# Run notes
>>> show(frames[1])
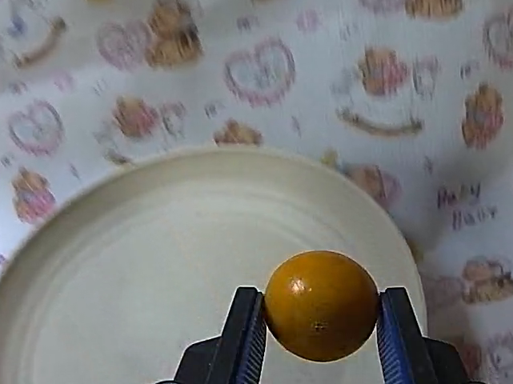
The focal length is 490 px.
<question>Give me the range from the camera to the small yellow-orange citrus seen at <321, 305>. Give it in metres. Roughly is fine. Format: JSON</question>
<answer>{"estimate_m": 0.11}</answer>
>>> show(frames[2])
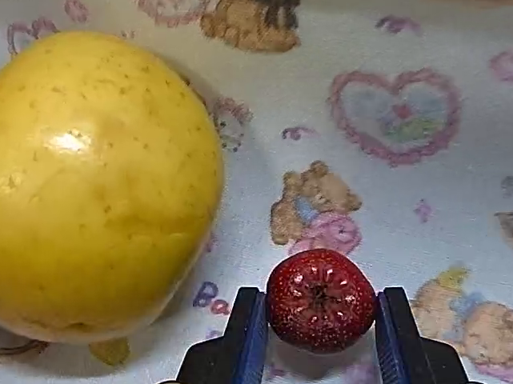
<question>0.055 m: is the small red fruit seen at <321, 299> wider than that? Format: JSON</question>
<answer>{"estimate": false}</answer>
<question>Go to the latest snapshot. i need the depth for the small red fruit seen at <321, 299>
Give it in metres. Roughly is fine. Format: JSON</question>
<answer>{"estimate_m": 0.11}</answer>
